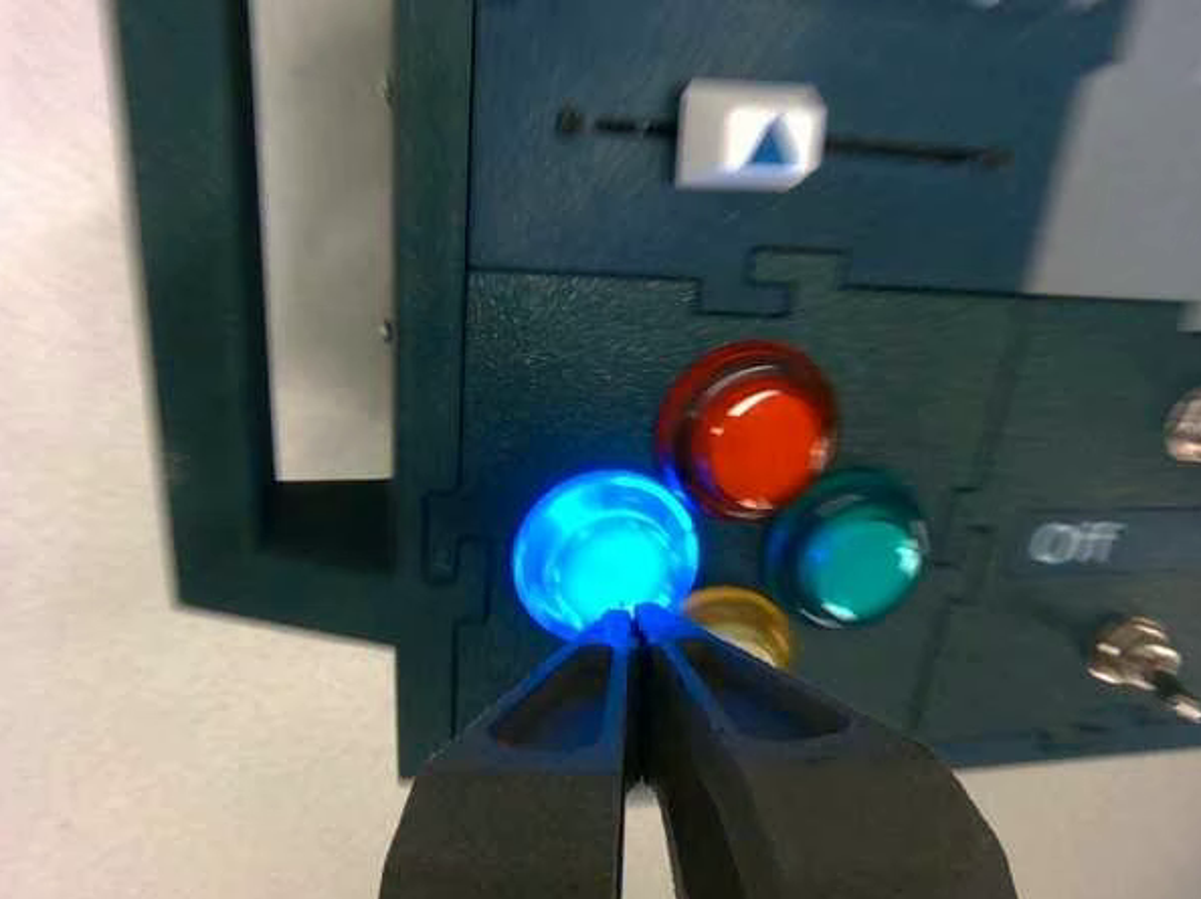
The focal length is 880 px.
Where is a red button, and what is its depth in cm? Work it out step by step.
Location: (747, 427)
Opposite edges: (683, 487), (814, 363)
Size in pixels = sqrt((814 - 683)^2 + (487 - 363)^2) = 180 px
Physical size: about 3.0 cm
Distance from the camera = focal length * physical size / size in pixels = 880 * 3.0 / 180 = 14.7 cm
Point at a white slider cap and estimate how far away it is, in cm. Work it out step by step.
Location: (751, 136)
Opposite edges: (676, 135), (825, 135)
Size in pixels = 825 - 676 = 149 px
Physical size: about 2.1 cm
Distance from the camera = focal length * physical size / size in pixels = 880 * 2.1 / 149 = 12.4 cm
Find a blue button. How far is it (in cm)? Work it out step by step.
Location: (605, 554)
Opposite edges: (512, 578), (691, 519)
Size in pixels = sqrt((691 - 512)^2 + (578 - 519)^2) = 188 px
Physical size: about 3.3 cm
Distance from the camera = focal length * physical size / size in pixels = 880 * 3.3 / 188 = 15.4 cm
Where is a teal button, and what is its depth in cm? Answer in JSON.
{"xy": [848, 562], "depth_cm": 16.0}
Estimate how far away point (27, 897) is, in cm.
26.6
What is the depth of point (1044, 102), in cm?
14.2
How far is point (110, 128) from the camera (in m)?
0.190
